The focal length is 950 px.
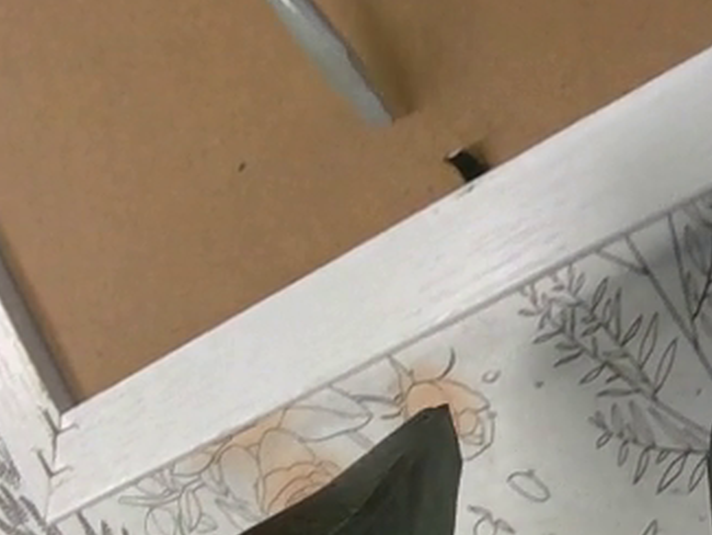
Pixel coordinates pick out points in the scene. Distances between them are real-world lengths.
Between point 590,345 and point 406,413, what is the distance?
0.04m

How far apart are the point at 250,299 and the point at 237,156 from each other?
2.5 centimetres

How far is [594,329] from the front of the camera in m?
0.17

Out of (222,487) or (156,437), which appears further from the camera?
(222,487)

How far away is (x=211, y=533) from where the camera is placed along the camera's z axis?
0.22m

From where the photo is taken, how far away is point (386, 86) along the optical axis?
0.502ft

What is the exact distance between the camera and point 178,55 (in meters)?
0.17

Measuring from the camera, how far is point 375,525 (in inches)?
3.84

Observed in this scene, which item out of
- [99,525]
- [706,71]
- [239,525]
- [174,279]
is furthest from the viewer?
[99,525]

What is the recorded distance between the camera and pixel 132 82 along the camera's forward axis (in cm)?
18.1

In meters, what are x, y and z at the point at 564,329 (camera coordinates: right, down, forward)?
(0.037, 0.011, 0.168)

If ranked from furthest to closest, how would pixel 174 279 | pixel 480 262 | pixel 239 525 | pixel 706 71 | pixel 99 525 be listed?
1. pixel 99 525
2. pixel 239 525
3. pixel 174 279
4. pixel 480 262
5. pixel 706 71

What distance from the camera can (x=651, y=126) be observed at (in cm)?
13.0

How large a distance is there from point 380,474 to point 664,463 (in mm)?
72

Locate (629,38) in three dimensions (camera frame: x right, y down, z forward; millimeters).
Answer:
(39, -33, 133)

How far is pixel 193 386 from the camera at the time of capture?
0.591 ft

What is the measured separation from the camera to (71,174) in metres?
0.19

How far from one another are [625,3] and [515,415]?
0.08 m

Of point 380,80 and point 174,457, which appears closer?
point 380,80

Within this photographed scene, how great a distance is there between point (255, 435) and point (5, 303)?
5.3cm

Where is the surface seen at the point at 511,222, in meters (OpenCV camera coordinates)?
(0.024, -0.007, 0.143)

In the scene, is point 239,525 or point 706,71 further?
point 239,525

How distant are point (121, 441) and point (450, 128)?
8.9 cm
